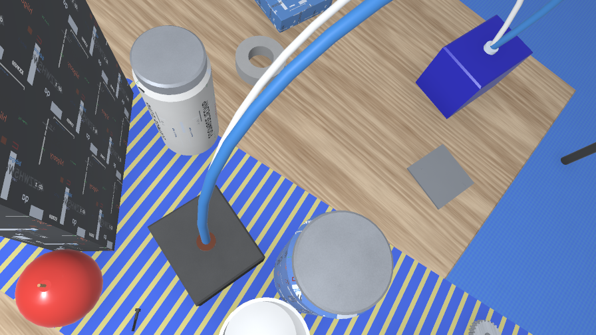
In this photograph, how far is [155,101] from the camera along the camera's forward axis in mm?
324

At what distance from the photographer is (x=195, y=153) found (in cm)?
43.5

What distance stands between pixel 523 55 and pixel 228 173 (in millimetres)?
378

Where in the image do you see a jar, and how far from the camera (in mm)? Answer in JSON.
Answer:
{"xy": [334, 266], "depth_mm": 277}

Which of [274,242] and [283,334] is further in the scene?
[274,242]

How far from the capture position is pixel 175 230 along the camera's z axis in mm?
372

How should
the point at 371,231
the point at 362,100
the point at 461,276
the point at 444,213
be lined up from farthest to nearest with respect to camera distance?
1. the point at 461,276
2. the point at 362,100
3. the point at 444,213
4. the point at 371,231

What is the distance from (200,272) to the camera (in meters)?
0.363

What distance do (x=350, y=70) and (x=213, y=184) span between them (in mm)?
306

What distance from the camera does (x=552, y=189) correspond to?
4.025 feet

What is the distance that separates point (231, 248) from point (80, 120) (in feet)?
0.568

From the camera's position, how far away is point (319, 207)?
44.6cm

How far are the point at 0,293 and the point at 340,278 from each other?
1.105ft

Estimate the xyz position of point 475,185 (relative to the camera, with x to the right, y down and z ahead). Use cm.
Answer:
(22.3, 2.3, 48.4)

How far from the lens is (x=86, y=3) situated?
1.049ft

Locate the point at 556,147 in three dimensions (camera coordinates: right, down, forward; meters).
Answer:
(0.862, -0.065, 1.281)

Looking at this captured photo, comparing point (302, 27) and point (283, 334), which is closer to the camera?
point (283, 334)

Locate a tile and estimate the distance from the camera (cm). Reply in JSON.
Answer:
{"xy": [440, 176], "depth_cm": 47.8}

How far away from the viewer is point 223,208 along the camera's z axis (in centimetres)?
38.6
